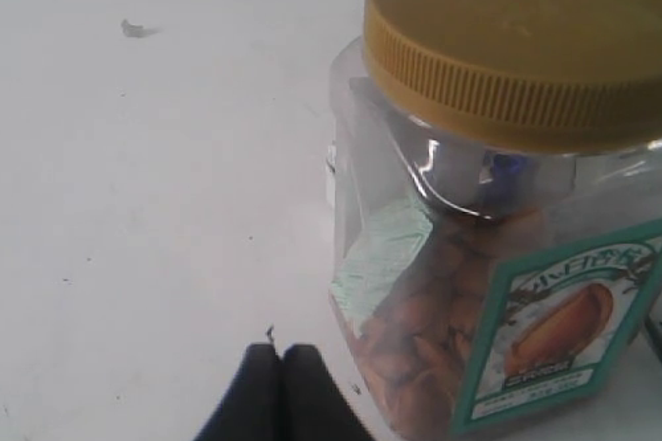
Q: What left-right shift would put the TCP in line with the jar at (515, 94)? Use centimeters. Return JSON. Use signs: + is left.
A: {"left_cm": -4.9}
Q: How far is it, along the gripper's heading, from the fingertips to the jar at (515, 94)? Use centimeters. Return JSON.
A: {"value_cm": 3.8}
